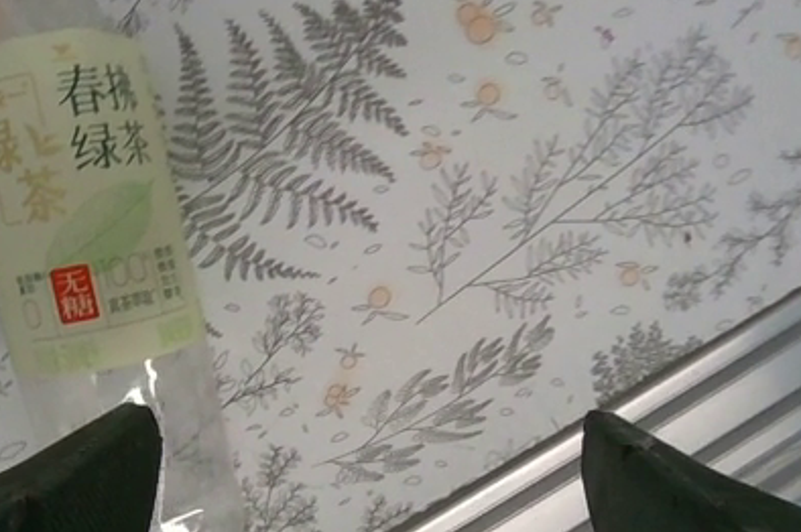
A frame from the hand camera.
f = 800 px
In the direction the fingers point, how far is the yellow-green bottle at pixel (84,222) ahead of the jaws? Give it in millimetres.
roughly 87 millimetres
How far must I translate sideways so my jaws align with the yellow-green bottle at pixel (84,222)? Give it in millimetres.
82 millimetres to the left
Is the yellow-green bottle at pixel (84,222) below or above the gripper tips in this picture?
above
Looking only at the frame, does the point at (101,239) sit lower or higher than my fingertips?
higher
